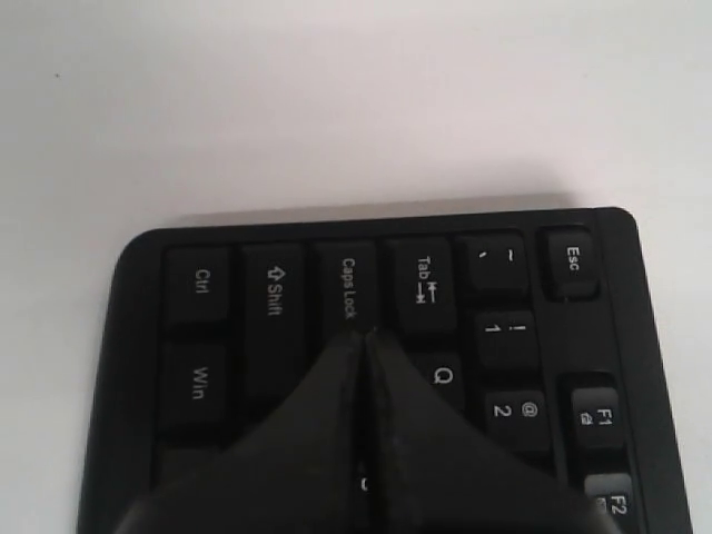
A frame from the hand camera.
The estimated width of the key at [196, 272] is 1.6 centimetres.
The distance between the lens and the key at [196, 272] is 13.8 centimetres.
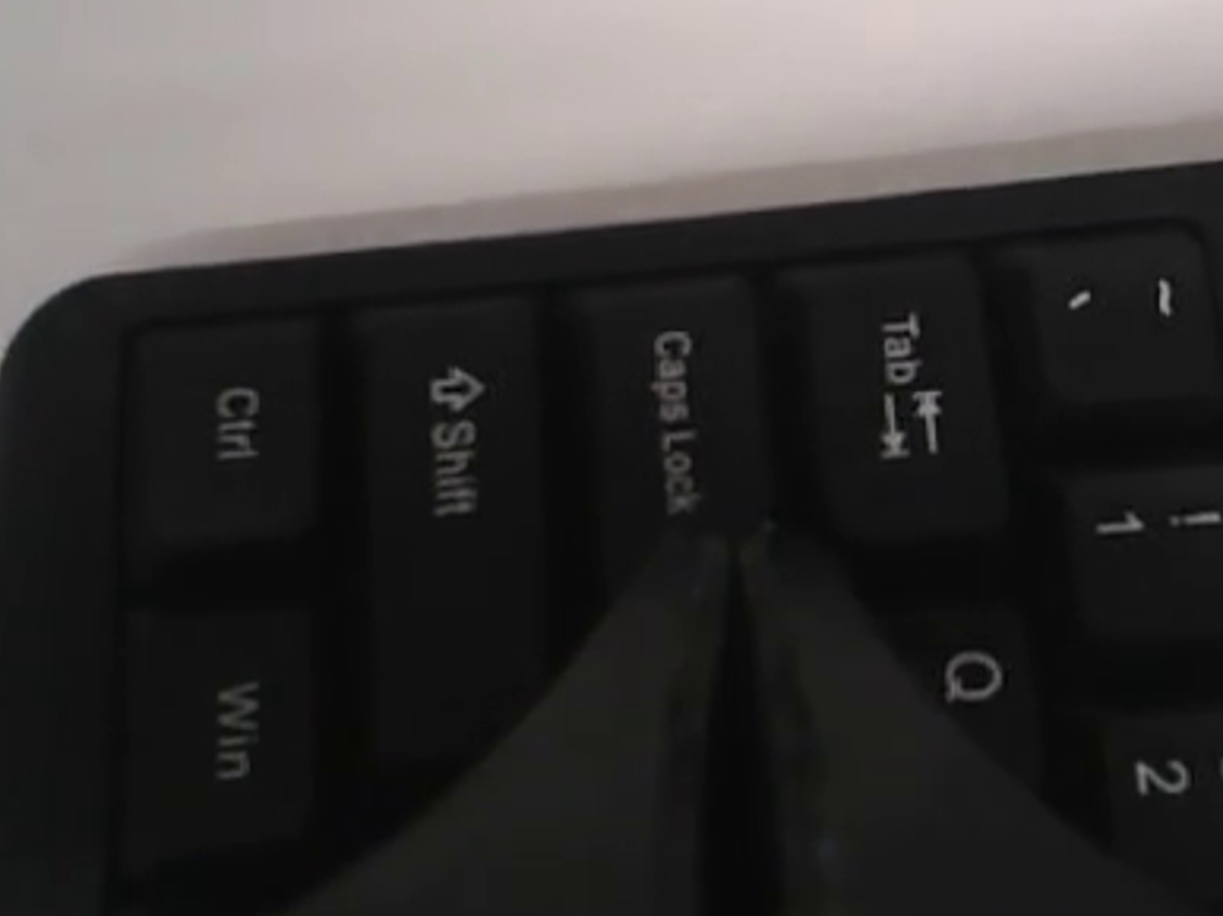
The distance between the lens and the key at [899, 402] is 12.7 centimetres.
